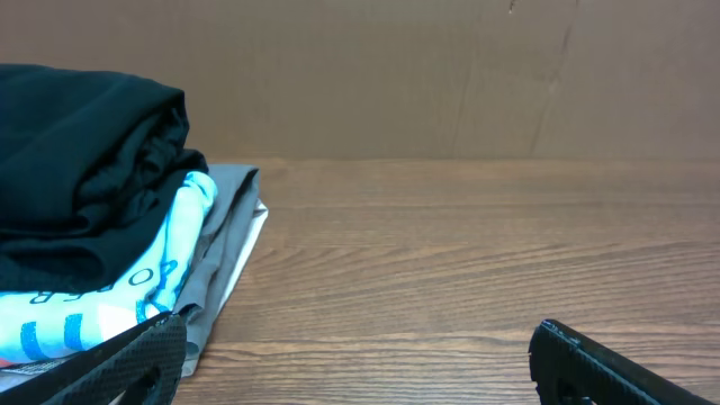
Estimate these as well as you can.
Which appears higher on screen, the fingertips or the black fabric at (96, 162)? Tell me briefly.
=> In the frame, the black fabric at (96, 162) appears higher than the fingertips.
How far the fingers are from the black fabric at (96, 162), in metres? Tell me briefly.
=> 0.240 m from the fingertips.
